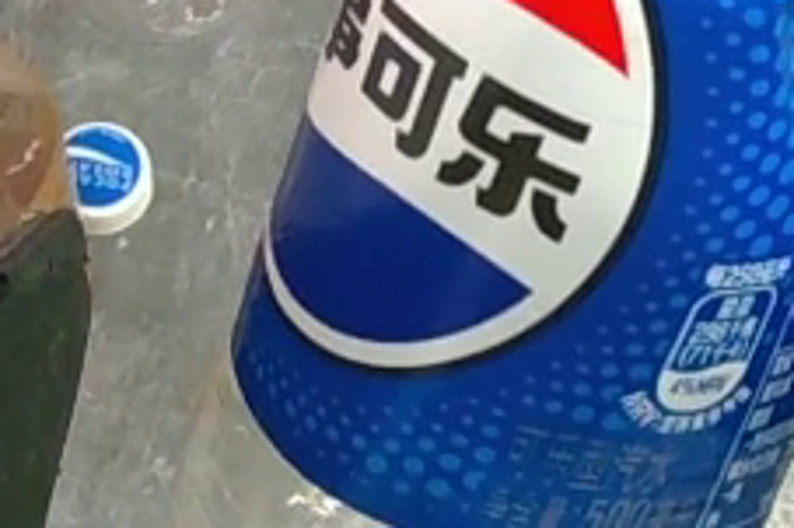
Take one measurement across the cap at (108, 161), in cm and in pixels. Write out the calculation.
True span ~ 3.1 cm
Edges: (102, 124), (120, 231)
Apparent span = sqrt((120 - 102)**2 + (231 - 124)**2) = 109 px
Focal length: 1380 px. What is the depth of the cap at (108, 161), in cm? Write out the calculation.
Depth = focal length * true span / apparent span = 1380 * 3.1 / 109 = 39.2 cm
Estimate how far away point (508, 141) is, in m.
0.10
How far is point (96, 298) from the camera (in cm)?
39.1
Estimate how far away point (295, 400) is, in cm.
12.6
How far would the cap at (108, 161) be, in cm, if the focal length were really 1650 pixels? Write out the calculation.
Depth = focal length * true span / apparent span = 1650 * 3.1 / 109 = 46.9 cm
